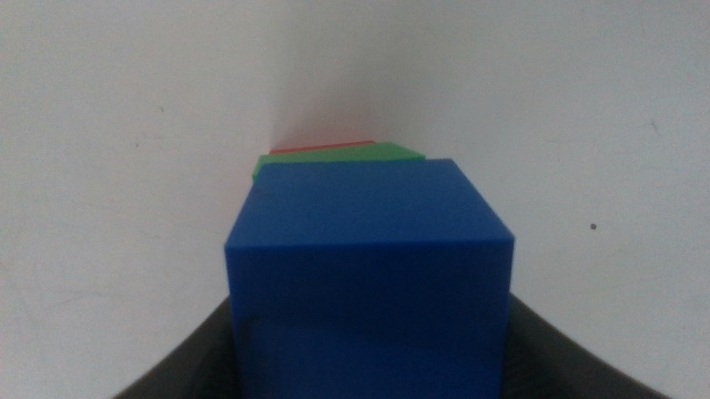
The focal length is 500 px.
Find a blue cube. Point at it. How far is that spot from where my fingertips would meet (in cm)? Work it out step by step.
Where the fingertips would meet: pixel (371, 330), depth ≈ 11.9 cm
Blue cube: pixel (368, 247), depth ≈ 9.8 cm
Ahead = object depth - fingertip depth = 9.8 - 11.9 = -2.1 cm
Right of the fingertips ≈ -0.1 cm
Down from the fingertips ≈ -2.2 cm
Total distance = sqrt(ahead^2 + right^2 + down^2) = sqrt((-2.1)^2 + (-0.1)^2 + (-2.2)^2) = 3.0 cm
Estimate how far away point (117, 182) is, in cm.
22.9
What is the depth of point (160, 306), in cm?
24.5
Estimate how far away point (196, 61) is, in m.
0.223
